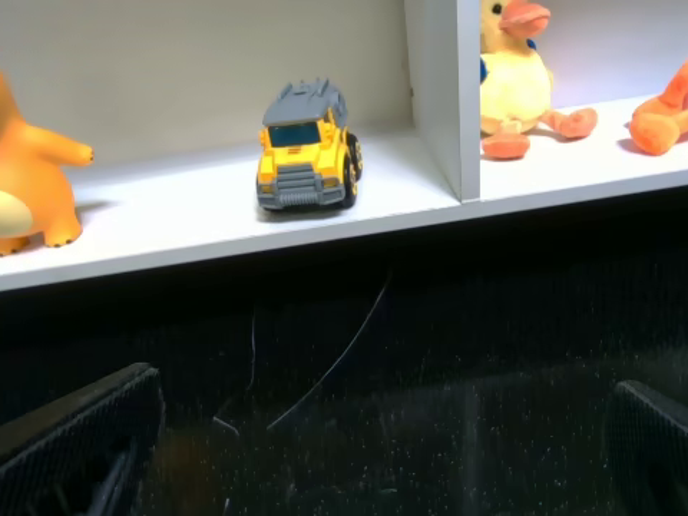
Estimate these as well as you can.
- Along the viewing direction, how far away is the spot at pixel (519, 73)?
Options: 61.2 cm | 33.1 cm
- 33.1 cm
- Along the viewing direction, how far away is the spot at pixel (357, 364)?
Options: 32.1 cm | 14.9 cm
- 32.1 cm
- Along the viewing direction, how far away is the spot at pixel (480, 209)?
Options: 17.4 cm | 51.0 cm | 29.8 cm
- 29.8 cm
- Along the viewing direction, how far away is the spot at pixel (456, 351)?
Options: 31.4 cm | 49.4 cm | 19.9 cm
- 31.4 cm
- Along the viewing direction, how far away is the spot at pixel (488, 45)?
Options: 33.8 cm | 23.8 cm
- 33.8 cm
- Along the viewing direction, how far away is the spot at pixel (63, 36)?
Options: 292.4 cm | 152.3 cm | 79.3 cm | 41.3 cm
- 41.3 cm
